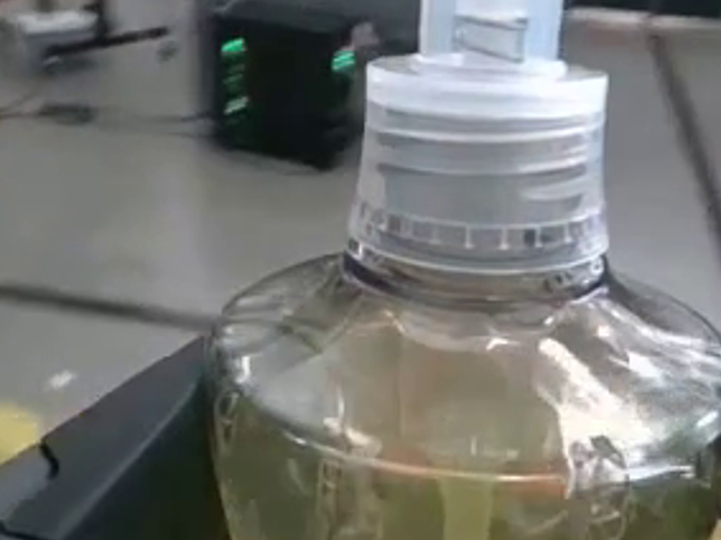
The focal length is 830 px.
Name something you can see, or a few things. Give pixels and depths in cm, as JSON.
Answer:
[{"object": "soap bottle", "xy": [467, 434], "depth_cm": 8.0}]

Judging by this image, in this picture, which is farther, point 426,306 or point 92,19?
point 92,19

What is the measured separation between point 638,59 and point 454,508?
15.847 feet

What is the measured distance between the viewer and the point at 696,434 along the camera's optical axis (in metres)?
0.082

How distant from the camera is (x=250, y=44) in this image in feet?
9.289

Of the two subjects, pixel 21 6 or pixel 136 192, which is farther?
pixel 21 6

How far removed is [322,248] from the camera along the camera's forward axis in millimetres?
2542

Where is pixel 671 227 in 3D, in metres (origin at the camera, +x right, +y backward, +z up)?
(1.054, -2.737, 0.144)

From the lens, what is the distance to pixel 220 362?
9.3cm

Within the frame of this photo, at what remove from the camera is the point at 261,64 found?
2.854 m

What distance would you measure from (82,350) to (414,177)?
2092 millimetres

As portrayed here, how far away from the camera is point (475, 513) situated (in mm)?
79

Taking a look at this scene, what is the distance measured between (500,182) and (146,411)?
0.042 m

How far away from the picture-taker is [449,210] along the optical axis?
0.281 ft

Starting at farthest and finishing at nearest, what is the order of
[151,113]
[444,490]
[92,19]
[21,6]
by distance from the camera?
[21,6], [92,19], [151,113], [444,490]

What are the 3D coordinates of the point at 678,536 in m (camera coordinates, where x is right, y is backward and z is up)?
(0.032, -0.083, -0.027)

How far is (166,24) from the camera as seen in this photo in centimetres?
407.8
